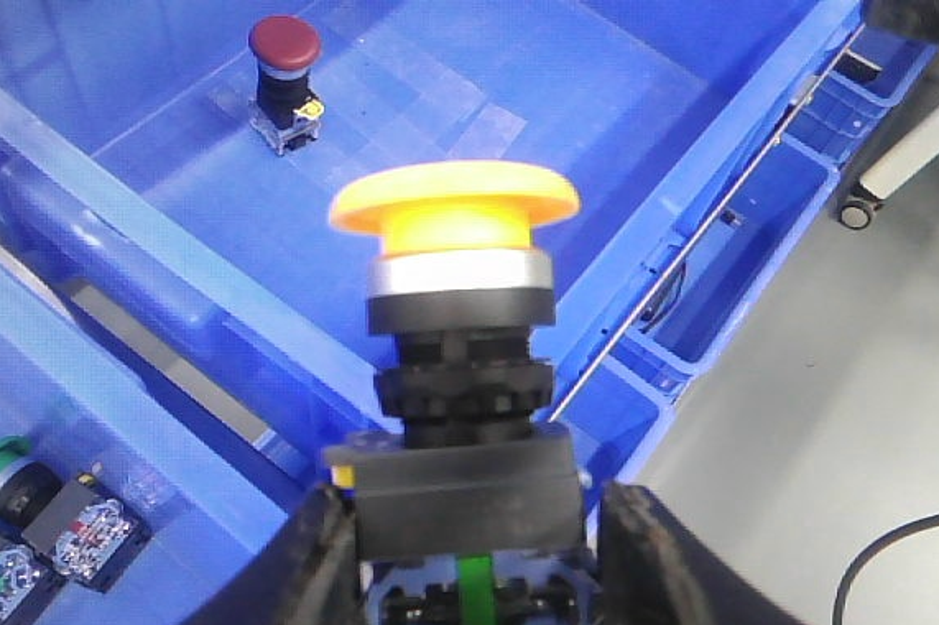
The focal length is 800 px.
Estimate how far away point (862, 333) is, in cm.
146.2
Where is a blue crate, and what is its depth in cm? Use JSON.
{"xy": [97, 111], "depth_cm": 46.3}
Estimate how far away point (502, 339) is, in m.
0.115
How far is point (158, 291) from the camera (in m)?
0.294
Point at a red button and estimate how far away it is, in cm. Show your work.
Location: (283, 41)
Edge pixels: (249, 42), (319, 42)
Size in the image = 319 - 249 = 70 px
Real size ~ 3.8 cm
Distance from the camera = focal length * real size / size in the image = 800 * 3.8 / 70 = 43.4 cm
